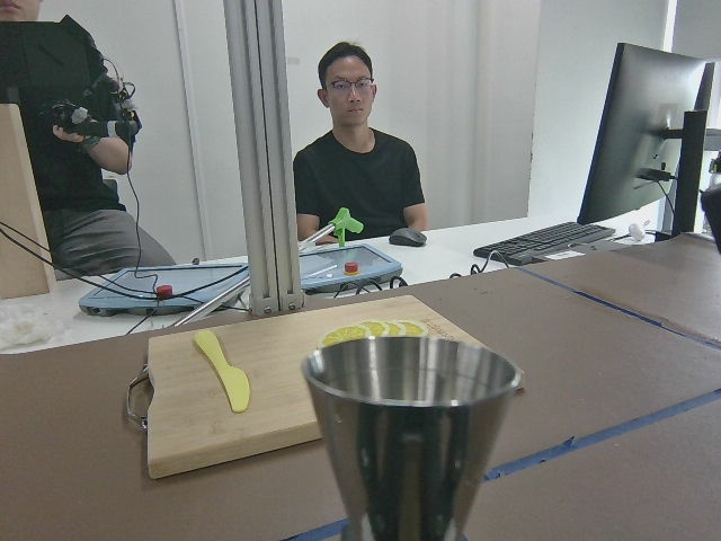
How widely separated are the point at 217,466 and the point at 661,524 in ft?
1.007

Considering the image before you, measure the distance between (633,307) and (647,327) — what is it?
0.064 meters

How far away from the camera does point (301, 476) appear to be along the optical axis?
15.17 inches

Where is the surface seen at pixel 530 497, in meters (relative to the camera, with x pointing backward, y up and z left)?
(-0.357, -0.153, -0.115)

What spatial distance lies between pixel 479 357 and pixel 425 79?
2854mm

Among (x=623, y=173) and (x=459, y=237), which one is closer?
(x=623, y=173)

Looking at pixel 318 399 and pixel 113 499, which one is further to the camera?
pixel 113 499

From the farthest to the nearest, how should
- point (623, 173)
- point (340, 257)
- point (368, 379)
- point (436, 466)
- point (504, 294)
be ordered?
point (340, 257) → point (623, 173) → point (504, 294) → point (368, 379) → point (436, 466)

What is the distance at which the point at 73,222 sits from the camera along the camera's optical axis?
1.461 metres

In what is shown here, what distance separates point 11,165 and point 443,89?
84.63 inches

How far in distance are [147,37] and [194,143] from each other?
1.542 feet

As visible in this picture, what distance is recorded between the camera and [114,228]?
4.798 feet

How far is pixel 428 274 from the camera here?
46.45 inches

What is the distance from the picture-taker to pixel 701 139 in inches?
41.66

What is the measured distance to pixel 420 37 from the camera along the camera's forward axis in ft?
8.915

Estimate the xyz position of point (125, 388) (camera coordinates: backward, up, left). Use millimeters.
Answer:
(-518, -114, 233)

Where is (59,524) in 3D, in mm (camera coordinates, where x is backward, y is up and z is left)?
(-346, -167, 200)

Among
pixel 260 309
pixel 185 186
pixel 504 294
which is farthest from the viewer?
pixel 185 186

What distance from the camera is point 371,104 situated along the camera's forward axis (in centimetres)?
176.1

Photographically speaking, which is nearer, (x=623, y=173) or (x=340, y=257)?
(x=623, y=173)

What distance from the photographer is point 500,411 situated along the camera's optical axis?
131 mm

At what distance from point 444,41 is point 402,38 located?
213mm

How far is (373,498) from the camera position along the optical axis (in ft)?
0.434
